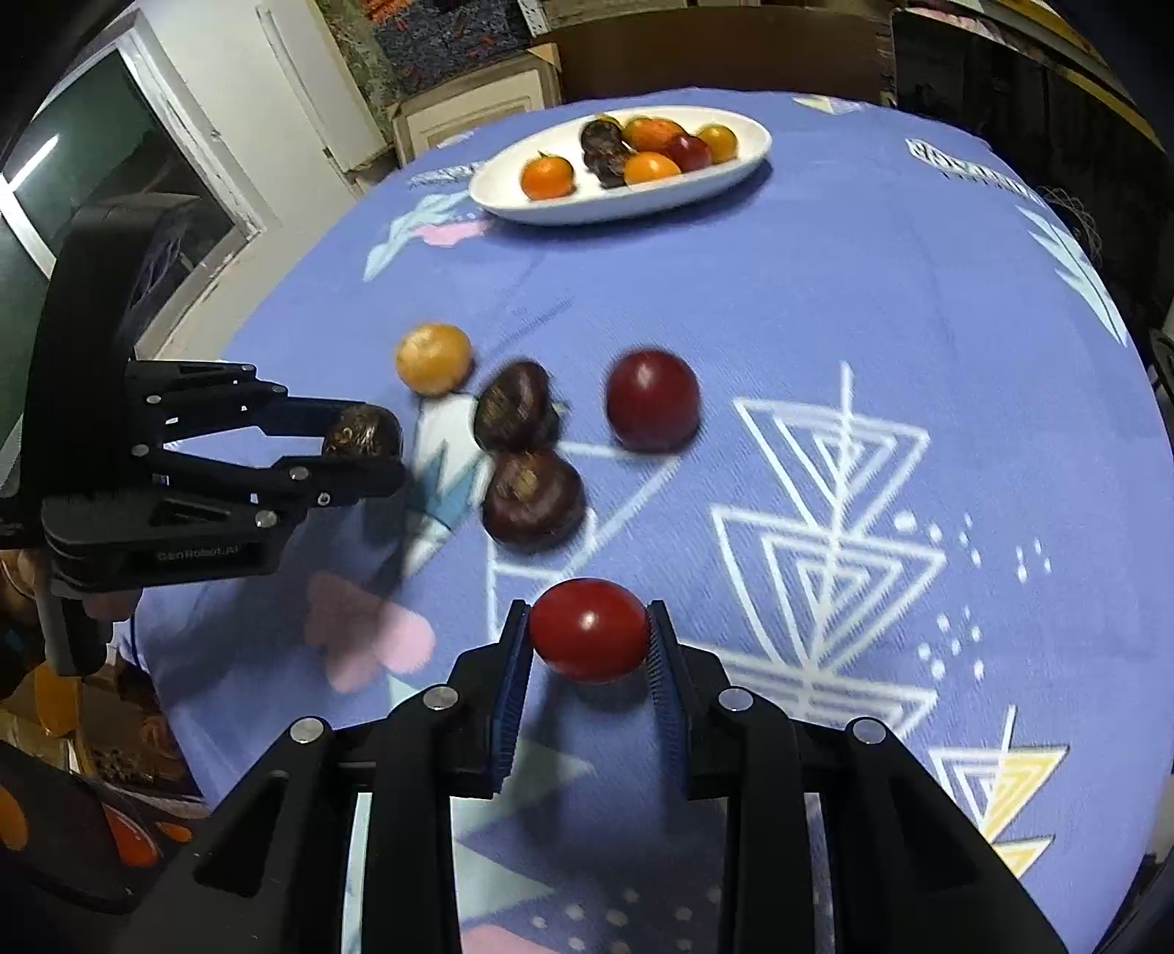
[request] Reading the image line by line, starting at the top like a page of text, which of the smooth red fruit located at x=588, y=627 or the orange fruit located at x=548, y=177 comes earlier?
[reply] the orange fruit
[request] If a portrait-mode effect kept the foreground crisp and blurred the background, which of the smooth red fruit located at x=588, y=627 or the orange fruit located at x=548, y=177 would end up sharper?
[reply] the smooth red fruit
